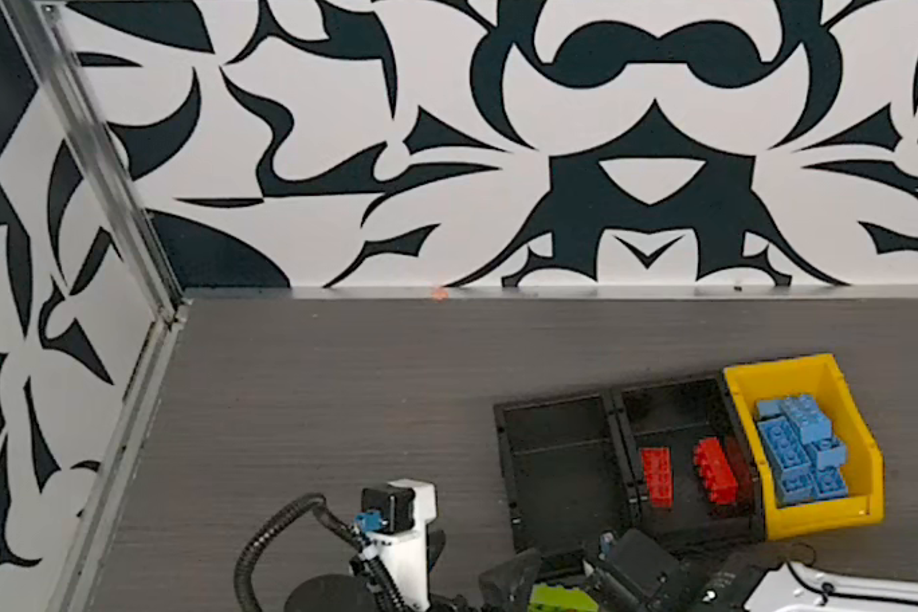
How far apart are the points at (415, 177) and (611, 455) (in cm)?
40.5
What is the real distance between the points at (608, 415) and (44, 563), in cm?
58.2
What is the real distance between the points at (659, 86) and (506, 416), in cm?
38.2
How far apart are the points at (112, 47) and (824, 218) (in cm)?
79.7
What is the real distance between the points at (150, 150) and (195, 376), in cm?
26.0
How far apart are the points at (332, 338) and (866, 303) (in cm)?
65.6
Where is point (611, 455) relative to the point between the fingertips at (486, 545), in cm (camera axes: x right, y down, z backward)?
10.4, -6.5, -16.9
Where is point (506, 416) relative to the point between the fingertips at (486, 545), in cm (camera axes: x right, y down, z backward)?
-0.2, -10.3, -19.0
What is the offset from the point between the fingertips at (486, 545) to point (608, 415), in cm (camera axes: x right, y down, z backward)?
10.1, -10.4, -19.7
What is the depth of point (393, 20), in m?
1.010
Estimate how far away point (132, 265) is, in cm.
120.3
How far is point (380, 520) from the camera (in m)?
0.712
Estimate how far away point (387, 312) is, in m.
1.226
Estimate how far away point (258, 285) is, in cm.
126.9
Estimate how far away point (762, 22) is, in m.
1.025
